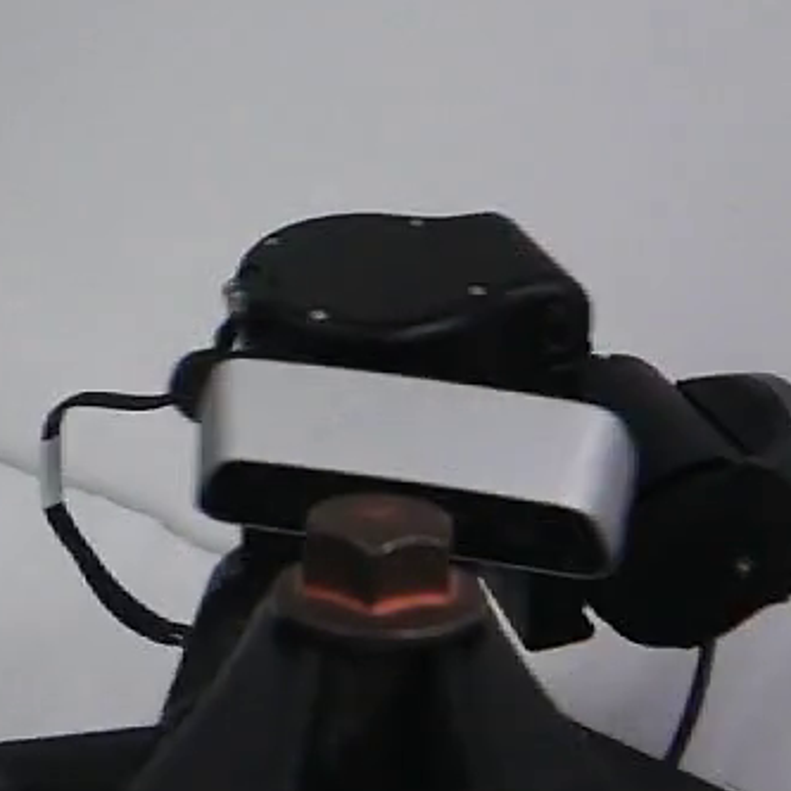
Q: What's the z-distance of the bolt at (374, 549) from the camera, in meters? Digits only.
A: 0.100
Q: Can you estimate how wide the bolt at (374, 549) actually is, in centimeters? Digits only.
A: 1.3
